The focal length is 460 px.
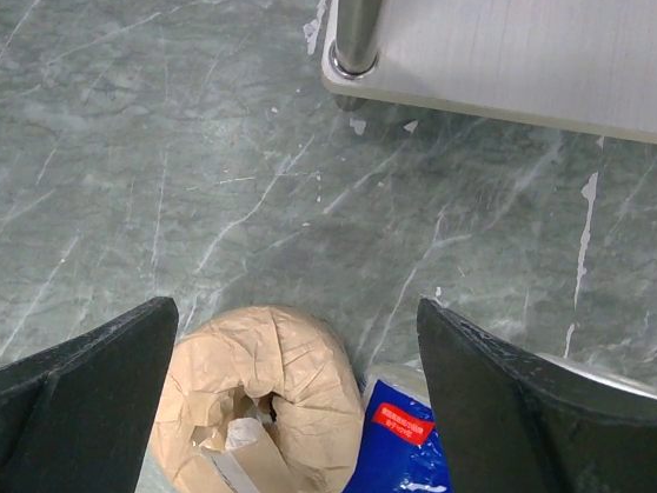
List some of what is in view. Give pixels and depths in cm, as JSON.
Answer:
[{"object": "counter", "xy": [115, 144], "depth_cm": 34.1}, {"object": "tan paper-wrapped cylindrical roll", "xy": [261, 408], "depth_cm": 22.4}]

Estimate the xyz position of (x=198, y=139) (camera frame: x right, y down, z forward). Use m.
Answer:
(-0.097, -0.080, 0.342)

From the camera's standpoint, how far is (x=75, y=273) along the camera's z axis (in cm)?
33.6

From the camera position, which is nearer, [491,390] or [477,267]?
[491,390]

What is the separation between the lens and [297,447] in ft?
0.676

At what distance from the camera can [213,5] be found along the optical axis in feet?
1.137

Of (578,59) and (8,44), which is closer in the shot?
(578,59)

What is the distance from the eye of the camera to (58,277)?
1.101 ft

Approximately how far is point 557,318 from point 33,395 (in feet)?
1.129

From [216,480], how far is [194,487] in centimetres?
1.1

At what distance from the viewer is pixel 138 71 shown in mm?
343

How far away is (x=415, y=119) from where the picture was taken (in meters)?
0.345

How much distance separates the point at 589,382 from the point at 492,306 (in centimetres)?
27.0

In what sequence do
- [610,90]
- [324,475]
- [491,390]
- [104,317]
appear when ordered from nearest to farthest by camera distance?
[491,390]
[324,475]
[610,90]
[104,317]

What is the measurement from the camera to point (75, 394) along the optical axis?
88mm

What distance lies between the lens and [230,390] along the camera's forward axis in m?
0.215

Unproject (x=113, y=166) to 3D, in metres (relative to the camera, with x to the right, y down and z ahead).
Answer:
(-0.161, -0.060, 0.340)

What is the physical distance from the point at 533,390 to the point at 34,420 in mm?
84
